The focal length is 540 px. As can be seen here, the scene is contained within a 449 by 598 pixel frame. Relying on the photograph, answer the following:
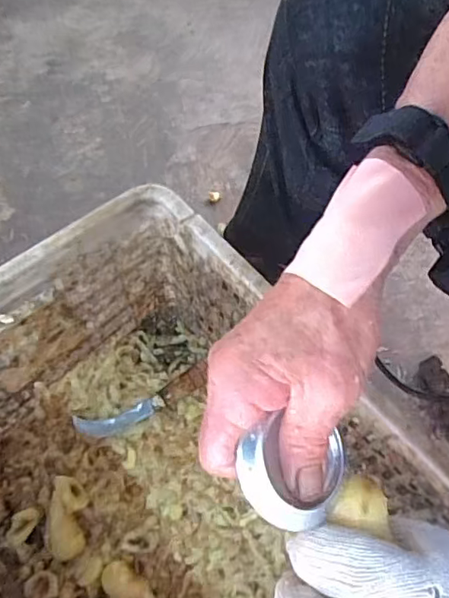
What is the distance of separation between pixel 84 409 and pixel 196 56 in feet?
2.234

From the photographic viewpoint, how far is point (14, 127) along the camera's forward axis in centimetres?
87.7

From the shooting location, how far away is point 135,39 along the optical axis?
3.227ft

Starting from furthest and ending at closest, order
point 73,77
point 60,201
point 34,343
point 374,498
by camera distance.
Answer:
point 73,77, point 60,201, point 34,343, point 374,498

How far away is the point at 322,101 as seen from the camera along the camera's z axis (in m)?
0.351

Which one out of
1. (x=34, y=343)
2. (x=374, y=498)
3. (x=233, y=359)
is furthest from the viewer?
(x=34, y=343)

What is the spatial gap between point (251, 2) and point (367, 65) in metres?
0.860

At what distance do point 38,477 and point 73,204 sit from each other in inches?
15.61

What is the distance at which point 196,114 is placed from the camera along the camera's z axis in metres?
0.905

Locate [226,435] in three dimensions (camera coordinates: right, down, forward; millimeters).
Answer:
(0, 58, 243)

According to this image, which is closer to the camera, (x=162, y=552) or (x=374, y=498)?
(x=374, y=498)

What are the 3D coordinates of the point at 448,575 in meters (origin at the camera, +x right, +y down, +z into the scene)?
(0.095, 0.116, 0.243)

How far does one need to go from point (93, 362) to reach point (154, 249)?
17.5 centimetres

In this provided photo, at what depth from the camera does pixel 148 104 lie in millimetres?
909

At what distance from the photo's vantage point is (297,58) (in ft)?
1.117

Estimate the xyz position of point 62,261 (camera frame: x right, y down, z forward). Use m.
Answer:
(-0.145, -0.035, 0.477)

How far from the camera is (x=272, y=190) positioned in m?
0.509

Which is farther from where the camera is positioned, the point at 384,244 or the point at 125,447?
the point at 125,447

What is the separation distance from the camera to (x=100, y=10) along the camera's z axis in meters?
1.011

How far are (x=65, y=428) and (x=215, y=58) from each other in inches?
27.73

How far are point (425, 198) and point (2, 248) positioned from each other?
26.37 inches

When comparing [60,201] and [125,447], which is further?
[60,201]

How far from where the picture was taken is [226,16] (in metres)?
1.033
